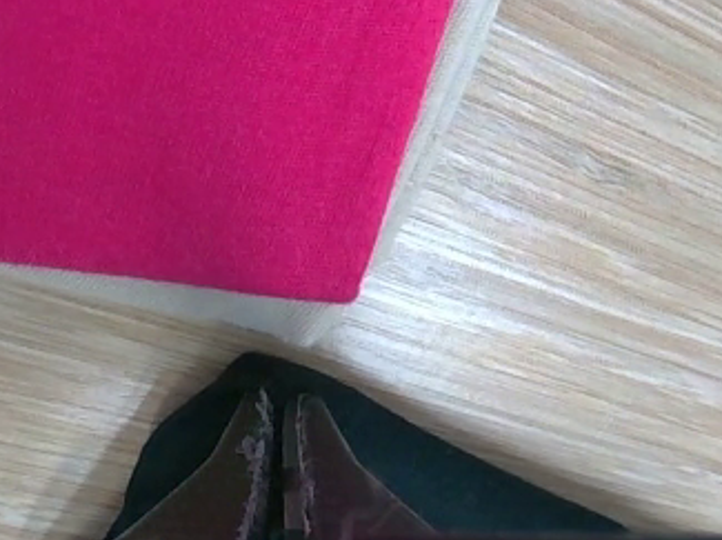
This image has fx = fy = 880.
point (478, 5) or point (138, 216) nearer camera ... Point (138, 216)
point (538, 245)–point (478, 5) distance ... 48 millimeters
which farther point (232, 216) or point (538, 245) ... Point (538, 245)
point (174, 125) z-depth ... 99 millimeters
